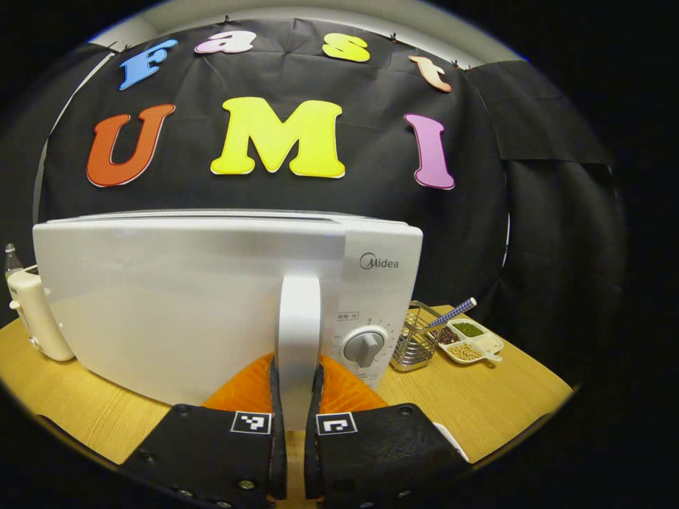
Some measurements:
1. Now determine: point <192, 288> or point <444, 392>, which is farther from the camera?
Checking point <192, 288> against point <444, 392>, the farther from the camera turns out to be point <444, 392>.
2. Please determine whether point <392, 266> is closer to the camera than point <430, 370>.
Yes.
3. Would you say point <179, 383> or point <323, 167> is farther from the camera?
Comparing point <179, 383> with point <323, 167>, the object at greater depth is point <323, 167>.
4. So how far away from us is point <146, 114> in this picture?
The image puts point <146, 114> at a depth of 13.5 inches.
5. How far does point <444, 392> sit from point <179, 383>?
Between point <179, 383> and point <444, 392>, the distance is 13.2 inches.
